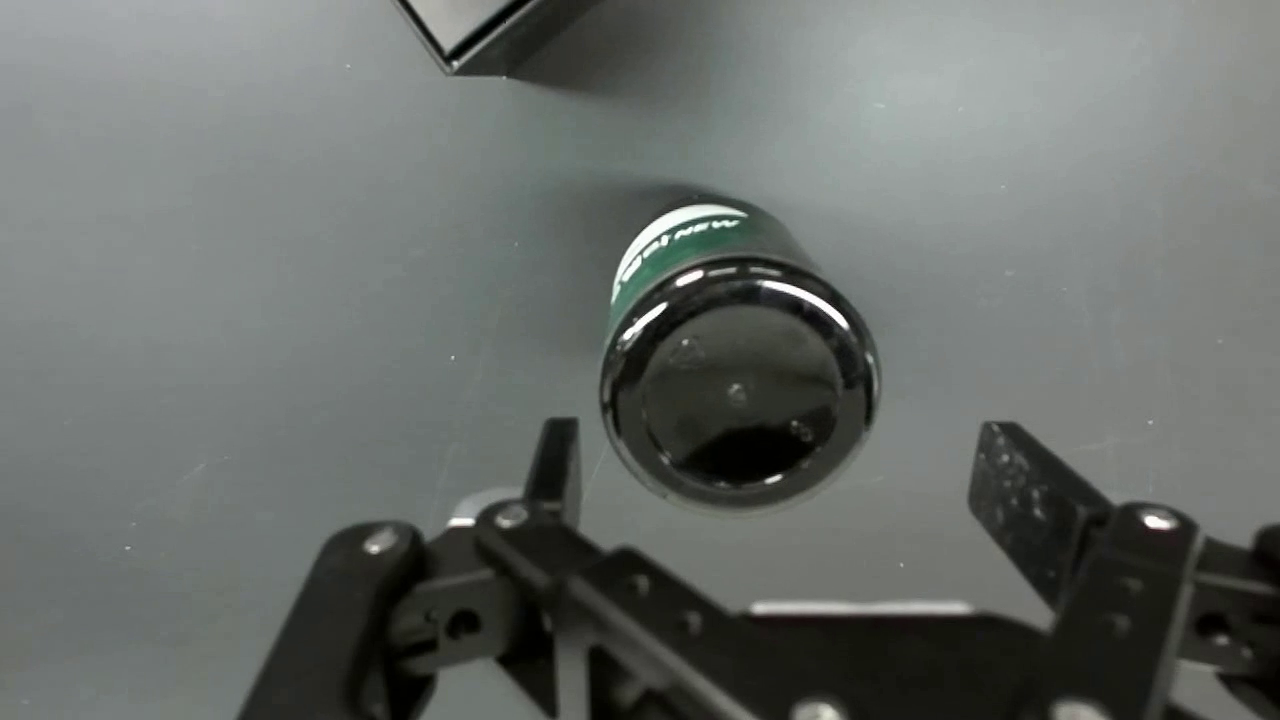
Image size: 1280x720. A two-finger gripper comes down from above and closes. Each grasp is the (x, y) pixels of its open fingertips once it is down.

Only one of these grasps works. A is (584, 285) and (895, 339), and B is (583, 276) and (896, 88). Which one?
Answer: A

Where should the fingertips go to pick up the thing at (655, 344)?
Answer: [[572, 394], [897, 310]]

